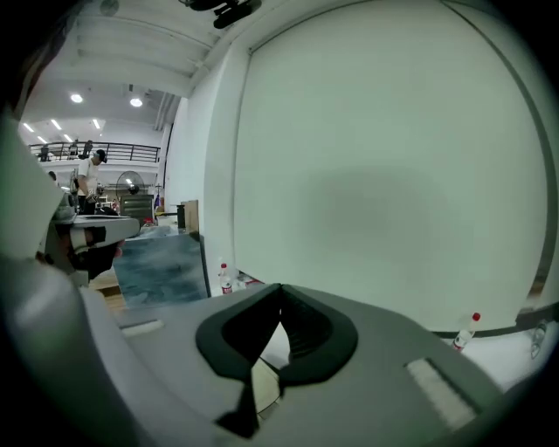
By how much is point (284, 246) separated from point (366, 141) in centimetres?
55.2

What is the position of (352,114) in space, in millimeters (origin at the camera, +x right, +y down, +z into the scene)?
(266, -397, 380)

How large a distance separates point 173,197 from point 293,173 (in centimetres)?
174.5

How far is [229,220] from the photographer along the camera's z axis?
2.873 ft

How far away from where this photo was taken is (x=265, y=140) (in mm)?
656

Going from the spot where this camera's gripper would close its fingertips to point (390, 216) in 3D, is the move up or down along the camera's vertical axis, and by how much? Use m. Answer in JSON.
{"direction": "up", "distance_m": 0.067}

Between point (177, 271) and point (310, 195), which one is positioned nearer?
point (310, 195)

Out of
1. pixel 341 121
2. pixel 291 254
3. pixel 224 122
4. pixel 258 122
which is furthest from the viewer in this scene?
pixel 224 122

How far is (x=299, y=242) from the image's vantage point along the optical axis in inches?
22.72

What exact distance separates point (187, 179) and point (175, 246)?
2.117 feet

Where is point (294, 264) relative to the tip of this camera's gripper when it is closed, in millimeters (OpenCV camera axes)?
(69, 152, 493)

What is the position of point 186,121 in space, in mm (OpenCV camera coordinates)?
(-1171, -1219, 1184)

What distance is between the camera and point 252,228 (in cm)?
76.1

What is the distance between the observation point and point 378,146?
0.35m

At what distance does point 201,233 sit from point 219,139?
2.078 ft

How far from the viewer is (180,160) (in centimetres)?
120.5

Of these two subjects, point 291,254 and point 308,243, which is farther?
point 291,254

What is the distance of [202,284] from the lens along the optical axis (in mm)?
740

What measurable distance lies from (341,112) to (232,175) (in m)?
0.74

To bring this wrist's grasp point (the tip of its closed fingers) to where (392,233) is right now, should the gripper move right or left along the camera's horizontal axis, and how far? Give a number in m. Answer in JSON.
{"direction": "right", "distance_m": 0.366}

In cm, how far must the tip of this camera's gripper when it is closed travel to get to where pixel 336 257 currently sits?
44.1

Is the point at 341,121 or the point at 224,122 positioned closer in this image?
the point at 341,121

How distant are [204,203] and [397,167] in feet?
3.07

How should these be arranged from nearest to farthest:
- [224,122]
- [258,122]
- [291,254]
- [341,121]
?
[341,121] → [291,254] → [258,122] → [224,122]

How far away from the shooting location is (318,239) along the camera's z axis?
0.52 metres

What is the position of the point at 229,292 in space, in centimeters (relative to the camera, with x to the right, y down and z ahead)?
(-32.2, 44.2, 72.4)

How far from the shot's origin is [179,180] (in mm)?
1186
